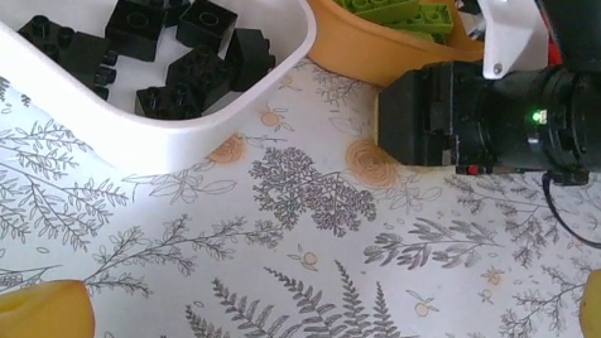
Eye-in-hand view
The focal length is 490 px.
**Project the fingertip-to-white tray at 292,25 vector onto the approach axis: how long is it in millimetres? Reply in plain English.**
I'd say 257 mm.

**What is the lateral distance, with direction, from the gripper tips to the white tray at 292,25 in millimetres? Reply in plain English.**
26 mm to the left, more or less.

